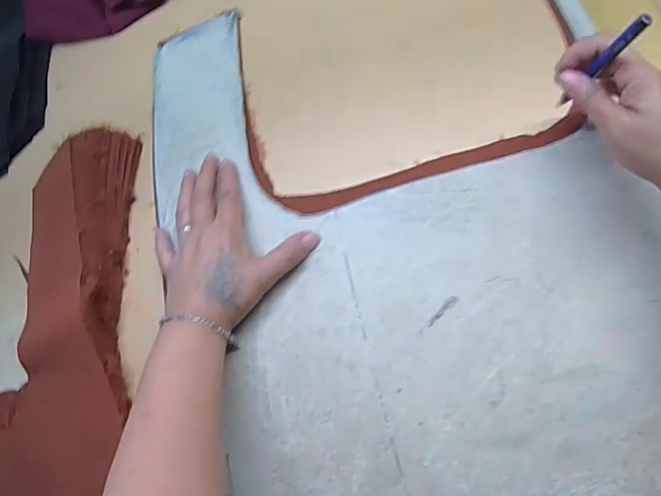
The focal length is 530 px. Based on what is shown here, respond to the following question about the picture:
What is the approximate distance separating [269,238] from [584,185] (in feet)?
0.773

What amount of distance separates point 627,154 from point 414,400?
20.9 cm

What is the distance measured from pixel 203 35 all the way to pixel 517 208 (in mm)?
351

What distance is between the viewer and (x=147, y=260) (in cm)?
43.7

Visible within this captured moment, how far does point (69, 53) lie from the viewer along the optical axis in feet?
1.831

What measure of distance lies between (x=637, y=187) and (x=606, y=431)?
17.8 centimetres

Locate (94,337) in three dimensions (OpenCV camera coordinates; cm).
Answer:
(-19.6, 6.3, 39.6)

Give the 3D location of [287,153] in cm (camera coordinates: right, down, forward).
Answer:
(-3.7, -7.6, 42.3)

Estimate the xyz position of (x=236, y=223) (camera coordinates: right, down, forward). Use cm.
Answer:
(-7.2, -2.0, 40.0)

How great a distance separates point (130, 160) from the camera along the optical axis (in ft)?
1.530

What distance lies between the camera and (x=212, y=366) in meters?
0.343

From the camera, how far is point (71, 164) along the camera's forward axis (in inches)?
18.44

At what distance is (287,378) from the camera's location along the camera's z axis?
0.370 metres

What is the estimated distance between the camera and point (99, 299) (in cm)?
41.4

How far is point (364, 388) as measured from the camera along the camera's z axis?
351mm

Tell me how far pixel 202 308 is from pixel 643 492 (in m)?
0.326

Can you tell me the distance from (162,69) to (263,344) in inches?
11.91

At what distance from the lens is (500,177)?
1.197ft
